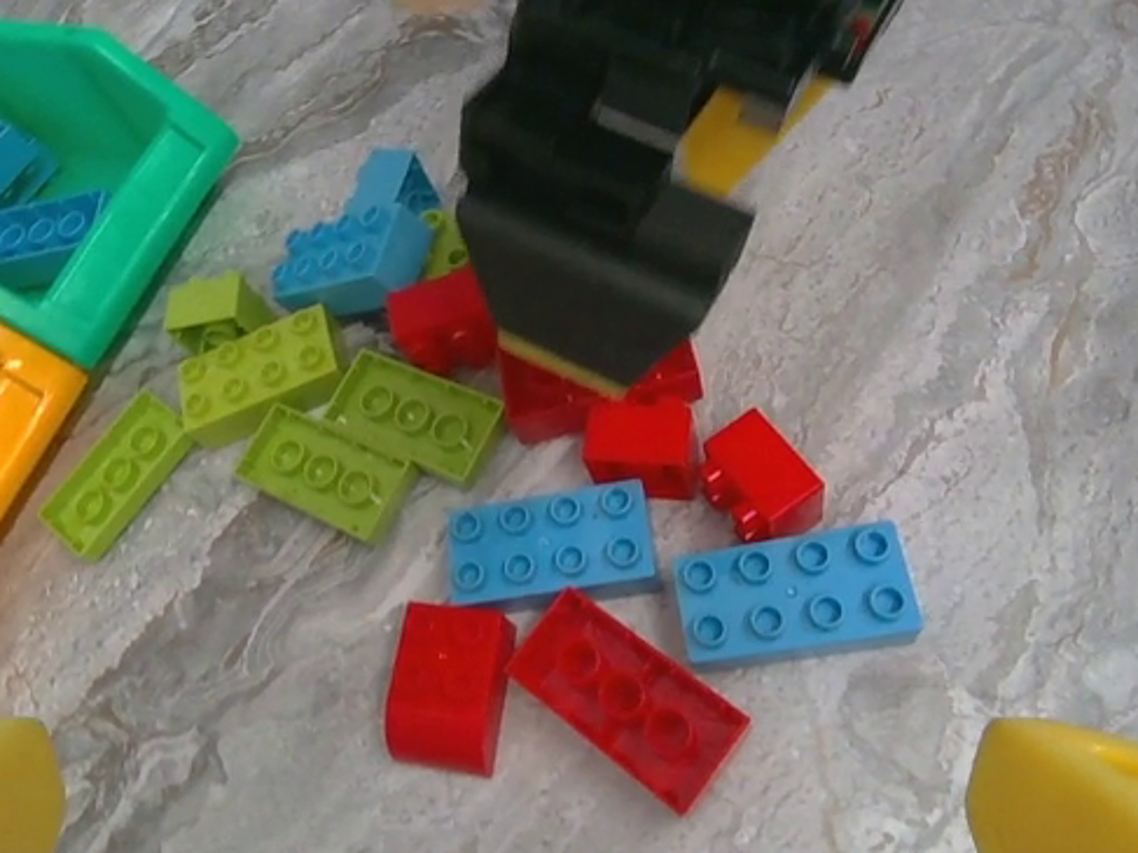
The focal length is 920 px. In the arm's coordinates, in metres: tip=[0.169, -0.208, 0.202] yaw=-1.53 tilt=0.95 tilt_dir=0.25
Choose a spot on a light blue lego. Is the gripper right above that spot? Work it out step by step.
Light blue lego: pixel (809, 594)
Where the gripper would land: (709, 850)
Offset right in the image ≈ 0.037 m
Offset up in the image ≈ 0.065 m
Image right, in the arm's axes = (cos(yaw), sin(yaw)) = (cos(-1.53), sin(-1.53)) = (0.041, -0.999)
Image up, in the arm's axes = (-sin(yaw), cos(yaw)) = (0.999, 0.041)
Move = offset right × image right + offset up × image up = 0.037 × (0.041, -0.999) + 0.065 × (0.999, 0.041) = (0.066, -0.034) m
New position = tip + move = (0.169, -0.208) + (0.066, -0.034) = (0.235, -0.242) m
Distance to move = √(0.066² + (-0.034)²) = 0.074 m
Lined up (within 0.02 m)? 0.074 ≥ 0.02, so no
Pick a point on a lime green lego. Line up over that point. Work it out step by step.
Lime green lego: pixel (99, 501)
Where the gripper would land: (709, 850)
Offset right in the image ≈ -0.215 m
Offset up in the image ≈ 0.124 m
Image right, in the arm's axes = (cos(yaw), sin(yaw)) = (cos(-1.53), sin(-1.53)) = (0.041, -0.999)
Image up, in the arm's axes = (-sin(yaw), cos(yaw)) = (0.999, 0.041)
Move = offset right × image right + offset up × image up = -0.215 × (0.041, -0.999) + 0.124 × (0.999, 0.041) = (0.115, 0.220) m
New position = tip + move = (0.169, -0.208) + (0.115, 0.220) = (0.284, 0.012) m
Distance to move = √(0.115² + 0.220²) = 0.248 m
Already lined up (within 0.02 m)? 0.248 ≥ 0.02, so no
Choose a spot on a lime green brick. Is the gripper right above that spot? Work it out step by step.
Lime green brick: pixel (405, 412)
Where the gripper would land: (709, 850)
Offset right in the image ≈ -0.091 m
Offset up in the image ≈ 0.145 m
Image right, in the arm's axes = (cos(yaw), sin(yaw)) = (cos(-1.53), sin(-1.53)) = (0.041, -0.999)
Image up, in the arm's axes = (-sin(yaw), cos(yaw)) = (0.999, 0.041)
Move = offset right × image right + offset up × image up = -0.091 × (0.041, -0.999) + 0.145 × (0.999, 0.041) = (0.141, 0.097) m
New position = tip + move = (0.169, -0.208) + (0.141, 0.097) = (0.310, -0.111) m
Distance to move = √(0.141² + 0.097²) = 0.171 m
Lined up (within 0.02 m)? 0.171 ≥ 0.02, so no
